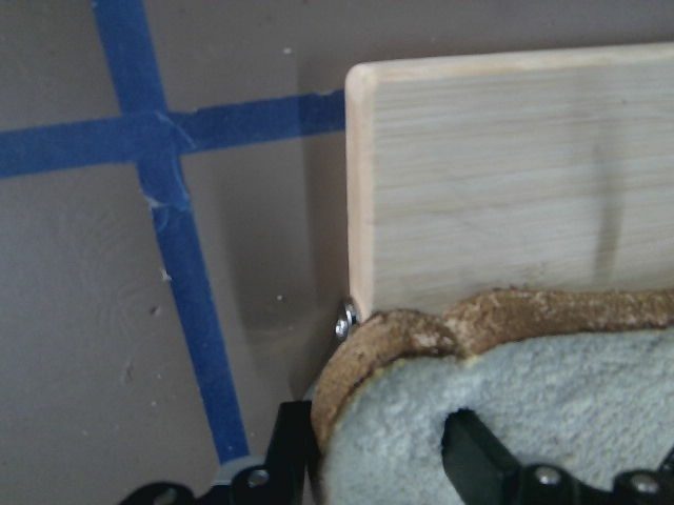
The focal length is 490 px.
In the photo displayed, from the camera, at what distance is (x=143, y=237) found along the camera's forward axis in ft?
0.406

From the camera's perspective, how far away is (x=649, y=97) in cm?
12.5

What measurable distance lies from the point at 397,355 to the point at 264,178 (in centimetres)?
5.6

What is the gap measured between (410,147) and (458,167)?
14 mm

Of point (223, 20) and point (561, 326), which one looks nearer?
point (223, 20)

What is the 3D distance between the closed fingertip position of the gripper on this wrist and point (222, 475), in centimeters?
5.3

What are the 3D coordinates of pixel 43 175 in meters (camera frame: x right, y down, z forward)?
(-0.068, -0.018, 0.112)

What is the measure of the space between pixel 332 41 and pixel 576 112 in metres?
0.063

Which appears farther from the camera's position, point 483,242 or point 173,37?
point 483,242

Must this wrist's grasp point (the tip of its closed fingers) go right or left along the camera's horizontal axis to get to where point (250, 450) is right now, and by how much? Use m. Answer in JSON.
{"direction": "left", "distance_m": 0.042}

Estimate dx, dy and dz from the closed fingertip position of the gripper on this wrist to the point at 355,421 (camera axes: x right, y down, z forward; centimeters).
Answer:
(-0.8, -1.4, -3.2)

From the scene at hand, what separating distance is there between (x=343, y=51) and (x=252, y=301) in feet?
0.234

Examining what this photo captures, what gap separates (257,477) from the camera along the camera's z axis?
11.1cm

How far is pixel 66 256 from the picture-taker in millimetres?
121

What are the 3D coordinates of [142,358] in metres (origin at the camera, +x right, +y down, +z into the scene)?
(-0.056, 0.030, 0.139)

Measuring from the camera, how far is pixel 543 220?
0.438ft

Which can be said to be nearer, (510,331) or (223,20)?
(223,20)

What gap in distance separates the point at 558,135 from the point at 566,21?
0.100ft

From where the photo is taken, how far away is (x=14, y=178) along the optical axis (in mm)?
110

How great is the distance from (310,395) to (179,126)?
0.092 meters

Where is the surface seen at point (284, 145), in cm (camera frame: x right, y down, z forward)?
(-1.4, -2.7, 12.3)

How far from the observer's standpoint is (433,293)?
13.5 cm

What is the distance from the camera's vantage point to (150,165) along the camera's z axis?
0.382 ft

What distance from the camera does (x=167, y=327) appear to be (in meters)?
0.137
